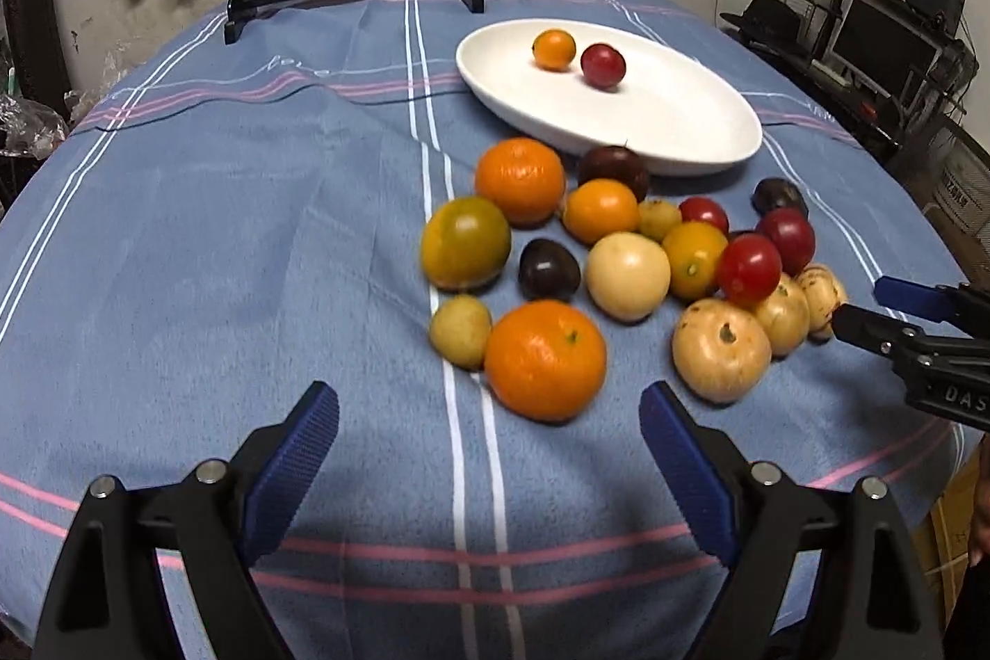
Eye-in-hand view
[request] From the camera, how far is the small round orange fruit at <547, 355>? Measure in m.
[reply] Approx. 0.138m.
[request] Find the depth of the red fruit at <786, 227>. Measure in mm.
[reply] Approx. 194mm.
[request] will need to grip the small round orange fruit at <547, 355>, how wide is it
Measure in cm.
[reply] Approx. 4.3cm.
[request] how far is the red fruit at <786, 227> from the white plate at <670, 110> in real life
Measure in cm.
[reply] Approx. 17.8cm.
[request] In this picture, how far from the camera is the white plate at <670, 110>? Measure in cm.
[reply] Approx. 33.0cm.
